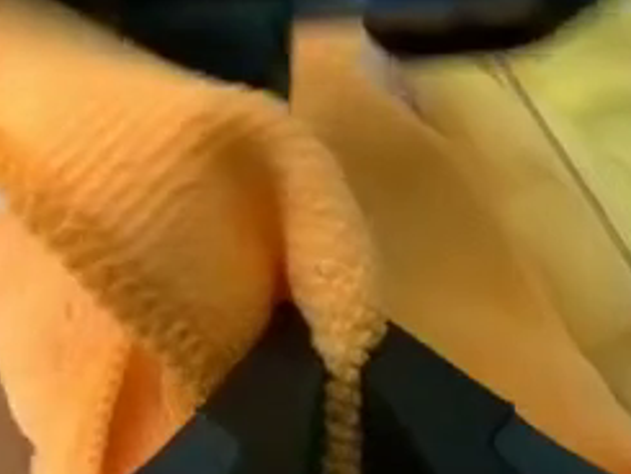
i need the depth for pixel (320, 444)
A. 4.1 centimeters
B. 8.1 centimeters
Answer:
B
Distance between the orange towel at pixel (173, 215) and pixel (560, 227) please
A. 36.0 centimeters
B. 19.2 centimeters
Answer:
B
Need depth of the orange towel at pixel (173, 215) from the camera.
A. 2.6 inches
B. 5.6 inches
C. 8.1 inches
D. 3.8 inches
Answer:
D
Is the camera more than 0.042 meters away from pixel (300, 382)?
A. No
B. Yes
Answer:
B
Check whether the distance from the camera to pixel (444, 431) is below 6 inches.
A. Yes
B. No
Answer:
A
